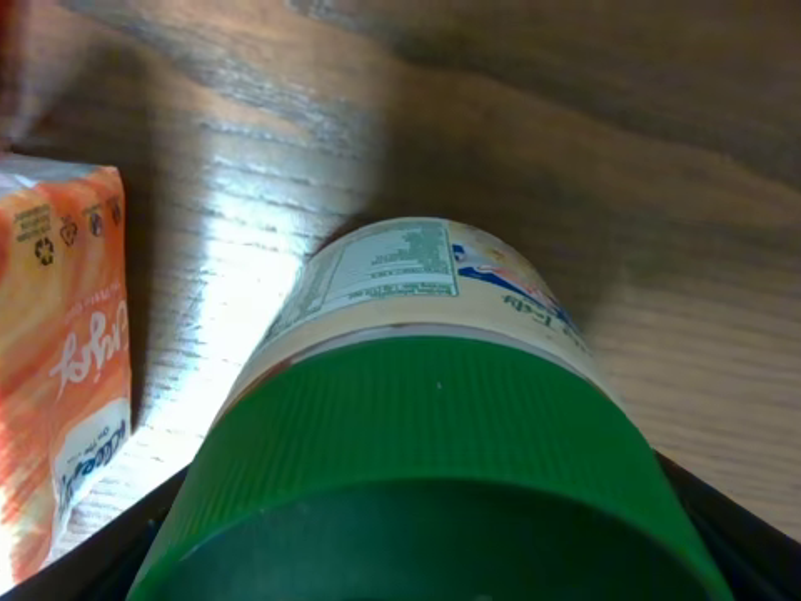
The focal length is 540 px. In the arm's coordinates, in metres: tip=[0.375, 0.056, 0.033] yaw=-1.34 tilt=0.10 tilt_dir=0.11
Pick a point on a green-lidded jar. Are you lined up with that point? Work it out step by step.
Green-lidded jar: pixel (429, 436)
Where the gripper would land: (405, 378)
Error right in the image ≈ 0.002 m
Error up in the image ≈ 0.031 m (measured parallel to the ground, though from here the point appears below the landing spot)
Image right, in the arm's axes = (cos(yaw), sin(yaw)) = (cos(-1.34), sin(-1.34)) = (0.229, -0.973)
Image up, in the arm's axes = (-sin(yaw), cos(yaw)) = (0.973, 0.229)
Move = error right × image right + error up × image up = 0.002 × (0.229, -0.973) + 0.031 × (0.973, 0.229) = (0.031, 0.005) m
Goal = tip + move = (0.375, 0.056) + (0.031, 0.005) = (0.406, 0.061) m
Distance to move = √(0.031² + 0.005²) = 0.031 m
Lined up (within 0.02 m)? 0.031 ≥ 0.02, so no
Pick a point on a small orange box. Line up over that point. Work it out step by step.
Small orange box: pixel (4, 353)
Where the gripper would land: (405, 378)
Error right in the image ≈ -0.063 m
Error up in the image ≈ 0.028 m
Image right, in the arm's axes = (cos(yaw), sin(yaw)) = (cos(-1.34), sin(-1.34)) = (0.229, -0.973)
Image up, in the arm's axes = (-sin(yaw), cos(yaw)) = (0.973, 0.229)
Move = error right × image right + error up × image up = -0.063 × (0.229, -0.973) + 0.028 × (0.973, 0.229) = (0.013, 0.068) m
Goal = tip + move = (0.375, 0.056) + (0.013, 0.068) = (0.388, 0.124) m
Distance to move = √(0.013² + 0.068²) = 0.069 m
Lined up before moving (within 0.02 m)? 0.069 ≥ 0.02, so no
